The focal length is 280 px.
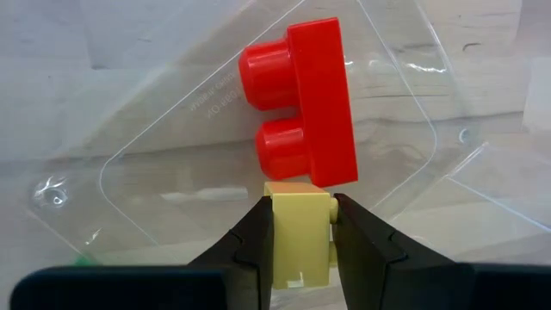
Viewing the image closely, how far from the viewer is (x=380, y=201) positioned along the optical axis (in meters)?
0.163

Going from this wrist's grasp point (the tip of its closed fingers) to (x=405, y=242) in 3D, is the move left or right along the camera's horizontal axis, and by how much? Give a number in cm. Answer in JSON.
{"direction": "right", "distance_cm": 2.1}

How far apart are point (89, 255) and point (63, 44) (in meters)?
0.100

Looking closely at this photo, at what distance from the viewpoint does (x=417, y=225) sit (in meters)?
0.172

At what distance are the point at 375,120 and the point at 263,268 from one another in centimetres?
10.8

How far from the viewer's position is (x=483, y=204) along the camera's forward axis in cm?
17.8

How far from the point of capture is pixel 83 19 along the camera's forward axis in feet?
0.381

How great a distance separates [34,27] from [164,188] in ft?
0.280

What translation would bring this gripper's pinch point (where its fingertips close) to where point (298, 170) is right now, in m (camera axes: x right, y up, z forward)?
(-0.001, 0.013, 0.016)

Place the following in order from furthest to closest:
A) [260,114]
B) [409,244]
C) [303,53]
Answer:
[260,114], [303,53], [409,244]

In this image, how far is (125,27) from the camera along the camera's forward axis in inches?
4.71

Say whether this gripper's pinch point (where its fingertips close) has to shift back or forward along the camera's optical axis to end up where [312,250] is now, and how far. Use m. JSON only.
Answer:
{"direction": "back", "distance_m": 0.018}

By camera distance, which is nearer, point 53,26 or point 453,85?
point 53,26

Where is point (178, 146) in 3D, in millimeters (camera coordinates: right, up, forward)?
(-48, 5, 135)

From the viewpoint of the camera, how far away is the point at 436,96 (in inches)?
6.05

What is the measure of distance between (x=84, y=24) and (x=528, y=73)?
9.15 inches

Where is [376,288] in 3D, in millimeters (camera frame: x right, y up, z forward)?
(23, -30, 64)

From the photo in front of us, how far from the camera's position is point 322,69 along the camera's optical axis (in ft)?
0.372

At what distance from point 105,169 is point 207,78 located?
0.212ft

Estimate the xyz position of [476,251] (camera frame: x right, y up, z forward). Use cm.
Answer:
(13.4, -6.4, 18.6)

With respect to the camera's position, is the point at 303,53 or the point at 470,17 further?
the point at 470,17

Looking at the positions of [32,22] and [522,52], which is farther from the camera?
[522,52]

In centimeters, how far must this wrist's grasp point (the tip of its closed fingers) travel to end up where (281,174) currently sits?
2.1

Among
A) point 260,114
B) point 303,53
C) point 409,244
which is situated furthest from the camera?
point 260,114

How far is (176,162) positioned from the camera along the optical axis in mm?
137

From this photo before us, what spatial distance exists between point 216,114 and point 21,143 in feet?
0.283

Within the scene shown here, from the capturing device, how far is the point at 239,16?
0.416 ft
